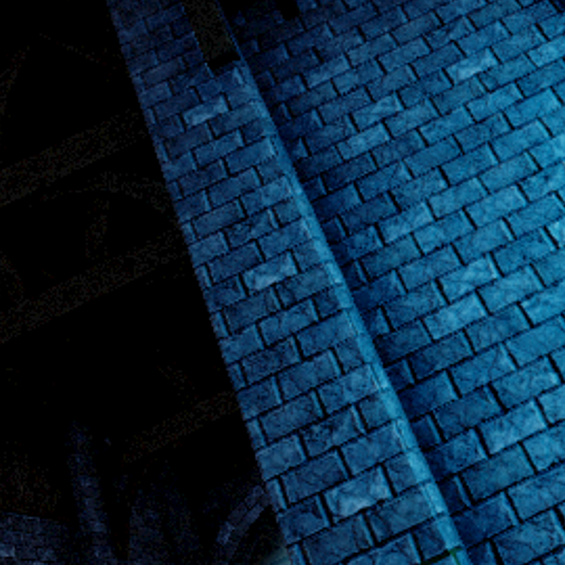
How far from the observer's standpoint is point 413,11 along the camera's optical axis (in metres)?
5.22

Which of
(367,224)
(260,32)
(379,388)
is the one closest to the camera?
(379,388)

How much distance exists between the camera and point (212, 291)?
436 cm

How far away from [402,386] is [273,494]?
0.96 metres

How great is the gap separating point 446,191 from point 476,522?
214cm

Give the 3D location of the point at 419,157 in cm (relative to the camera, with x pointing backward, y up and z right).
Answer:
(-460, 87, 97)

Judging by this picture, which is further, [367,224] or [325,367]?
[367,224]

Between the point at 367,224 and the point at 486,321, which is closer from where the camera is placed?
the point at 486,321

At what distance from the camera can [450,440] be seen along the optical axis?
3667 mm

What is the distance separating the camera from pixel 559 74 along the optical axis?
14.7 feet

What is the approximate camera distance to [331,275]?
13.5 ft

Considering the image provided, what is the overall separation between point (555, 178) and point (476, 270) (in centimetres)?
83

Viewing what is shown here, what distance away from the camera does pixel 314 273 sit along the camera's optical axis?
415 centimetres

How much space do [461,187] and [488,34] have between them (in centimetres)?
135

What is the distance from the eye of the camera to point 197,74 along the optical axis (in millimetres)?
5278

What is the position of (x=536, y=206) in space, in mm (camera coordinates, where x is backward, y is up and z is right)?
(-4106, 498, 1644)

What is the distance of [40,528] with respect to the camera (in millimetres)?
9926

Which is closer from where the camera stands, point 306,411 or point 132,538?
point 306,411

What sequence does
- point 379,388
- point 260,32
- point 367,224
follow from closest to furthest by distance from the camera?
1. point 379,388
2. point 367,224
3. point 260,32

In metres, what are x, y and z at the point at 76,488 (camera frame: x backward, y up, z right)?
(-10.83, -3.12, -2.97)

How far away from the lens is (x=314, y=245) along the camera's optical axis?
4.23 m

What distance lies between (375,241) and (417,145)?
0.80 metres

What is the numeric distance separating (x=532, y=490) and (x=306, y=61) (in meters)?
3.65
